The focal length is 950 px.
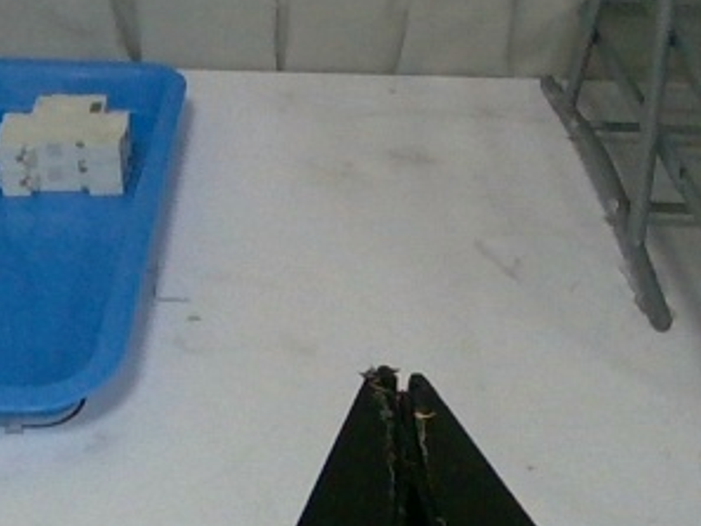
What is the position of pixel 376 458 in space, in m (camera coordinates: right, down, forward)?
(0.002, 0.017, 0.085)

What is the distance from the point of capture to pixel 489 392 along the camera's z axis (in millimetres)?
458

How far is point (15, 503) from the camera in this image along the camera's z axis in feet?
1.27

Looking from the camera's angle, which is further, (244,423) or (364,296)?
(364,296)

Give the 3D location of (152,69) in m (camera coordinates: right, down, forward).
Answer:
(-0.135, -0.131, 0.625)

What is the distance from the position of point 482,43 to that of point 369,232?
211 millimetres

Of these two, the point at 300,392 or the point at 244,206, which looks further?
the point at 244,206

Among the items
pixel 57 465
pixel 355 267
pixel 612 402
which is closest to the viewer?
pixel 57 465

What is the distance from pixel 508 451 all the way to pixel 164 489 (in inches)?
5.96

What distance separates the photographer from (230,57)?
67.9 cm

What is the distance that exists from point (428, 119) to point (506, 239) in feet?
0.49

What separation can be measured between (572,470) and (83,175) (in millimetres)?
315

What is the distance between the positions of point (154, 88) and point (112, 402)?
0.856 ft

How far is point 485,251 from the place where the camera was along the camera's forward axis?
548mm

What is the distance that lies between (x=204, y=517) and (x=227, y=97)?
1.231ft

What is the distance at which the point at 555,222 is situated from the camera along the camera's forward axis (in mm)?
576

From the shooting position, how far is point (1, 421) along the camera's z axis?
422mm

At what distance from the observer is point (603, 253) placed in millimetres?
552

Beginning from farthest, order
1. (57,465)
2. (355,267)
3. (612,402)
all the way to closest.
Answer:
(355,267), (612,402), (57,465)

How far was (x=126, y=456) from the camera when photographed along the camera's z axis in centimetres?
41.1

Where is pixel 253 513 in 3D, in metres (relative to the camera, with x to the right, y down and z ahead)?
(-0.040, 0.101, 0.392)

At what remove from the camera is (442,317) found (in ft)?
1.64

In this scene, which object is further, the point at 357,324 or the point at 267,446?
the point at 357,324
